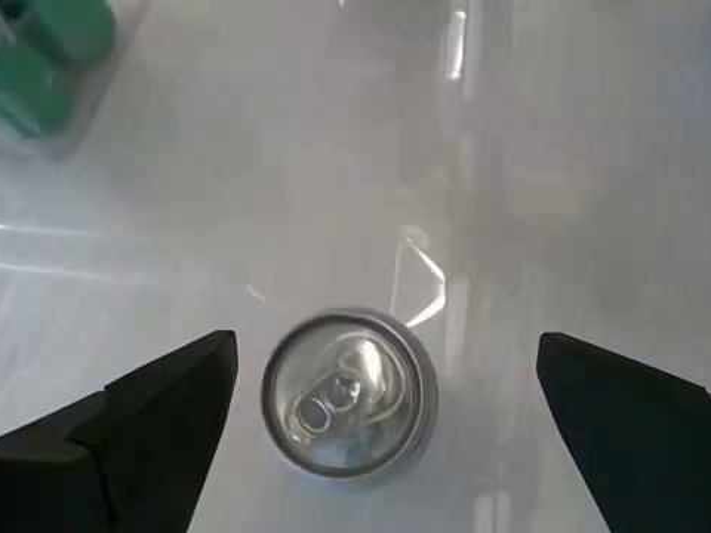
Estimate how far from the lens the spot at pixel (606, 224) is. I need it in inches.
Its depth is about 11.3 inches.

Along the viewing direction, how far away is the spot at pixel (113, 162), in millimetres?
It's 336 millimetres away.

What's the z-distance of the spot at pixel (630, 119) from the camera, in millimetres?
It's roughly 309 millimetres from the lens.

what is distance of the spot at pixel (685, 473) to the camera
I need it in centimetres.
The spot at pixel (685, 473) sits about 6.7 centimetres away.

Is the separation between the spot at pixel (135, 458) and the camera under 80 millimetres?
yes

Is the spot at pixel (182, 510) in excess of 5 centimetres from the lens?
yes

